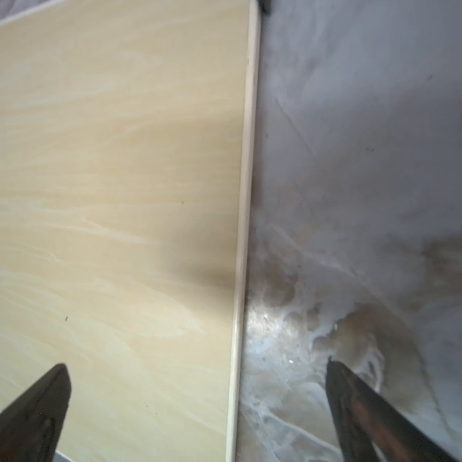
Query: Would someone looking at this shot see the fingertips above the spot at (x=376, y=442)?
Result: yes
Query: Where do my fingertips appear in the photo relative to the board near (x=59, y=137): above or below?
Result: below
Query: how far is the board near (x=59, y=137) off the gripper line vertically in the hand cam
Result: up 62 millimeters
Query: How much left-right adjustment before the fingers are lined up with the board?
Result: left 94 millimeters
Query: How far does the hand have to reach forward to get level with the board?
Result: 115 millimeters
